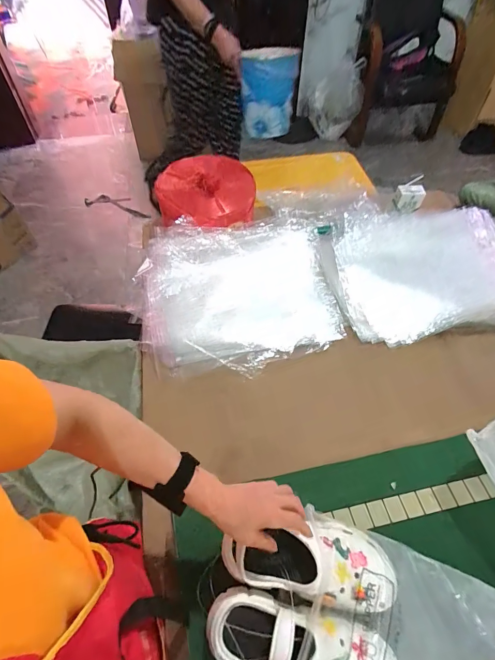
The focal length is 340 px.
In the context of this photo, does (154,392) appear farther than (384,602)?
Yes

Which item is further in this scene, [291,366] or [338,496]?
[291,366]

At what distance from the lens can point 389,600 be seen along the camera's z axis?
1.378 feet

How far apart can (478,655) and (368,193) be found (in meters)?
1.10

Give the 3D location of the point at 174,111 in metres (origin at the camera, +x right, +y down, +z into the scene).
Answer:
(-0.363, -1.049, 1.795)

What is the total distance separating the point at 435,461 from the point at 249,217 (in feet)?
2.34

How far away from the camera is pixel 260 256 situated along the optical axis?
901 mm

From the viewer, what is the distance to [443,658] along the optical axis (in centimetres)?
44.7

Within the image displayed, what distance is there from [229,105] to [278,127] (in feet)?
1.09

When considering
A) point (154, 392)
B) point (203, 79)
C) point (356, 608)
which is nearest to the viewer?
point (356, 608)

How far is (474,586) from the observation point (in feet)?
1.61

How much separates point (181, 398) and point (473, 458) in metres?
0.58

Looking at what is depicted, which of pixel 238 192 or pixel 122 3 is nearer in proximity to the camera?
pixel 238 192

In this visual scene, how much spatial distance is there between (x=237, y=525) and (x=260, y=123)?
1554mm

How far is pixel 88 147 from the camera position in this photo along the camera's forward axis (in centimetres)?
236.6

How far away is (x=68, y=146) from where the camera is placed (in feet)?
8.02

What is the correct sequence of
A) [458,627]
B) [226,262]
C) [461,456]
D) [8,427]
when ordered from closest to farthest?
[8,427], [458,627], [461,456], [226,262]

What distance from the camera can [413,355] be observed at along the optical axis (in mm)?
787

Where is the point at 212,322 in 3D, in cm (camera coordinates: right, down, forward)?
(-8.1, -1.4, 79.2)

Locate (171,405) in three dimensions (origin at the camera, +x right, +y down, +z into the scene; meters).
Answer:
(-0.169, 0.171, 0.741)

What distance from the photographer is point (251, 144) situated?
2.46 metres

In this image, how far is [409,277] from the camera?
85.2 centimetres

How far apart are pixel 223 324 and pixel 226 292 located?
8.8cm
